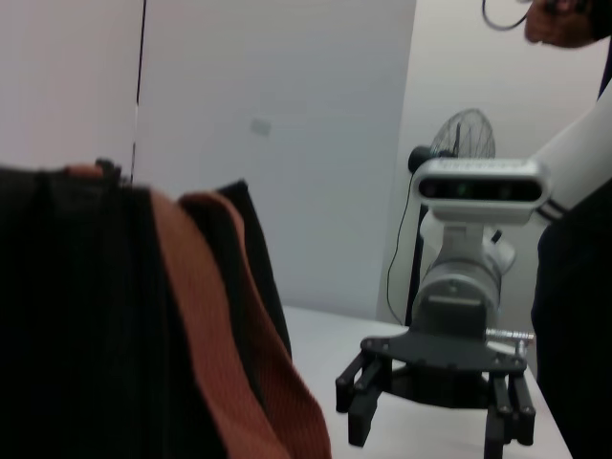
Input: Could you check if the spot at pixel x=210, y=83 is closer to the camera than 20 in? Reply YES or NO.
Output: NO.
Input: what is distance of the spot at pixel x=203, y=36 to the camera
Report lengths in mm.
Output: About 842 mm.
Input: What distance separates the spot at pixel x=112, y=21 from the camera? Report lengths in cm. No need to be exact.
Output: I'd estimate 80 cm.
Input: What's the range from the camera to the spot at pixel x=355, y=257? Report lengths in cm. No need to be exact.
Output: The depth is 84 cm.
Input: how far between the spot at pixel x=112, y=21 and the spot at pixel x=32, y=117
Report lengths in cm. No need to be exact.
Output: Around 20 cm.
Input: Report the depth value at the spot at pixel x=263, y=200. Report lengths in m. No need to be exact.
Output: It's roughly 0.85 m from the lens.
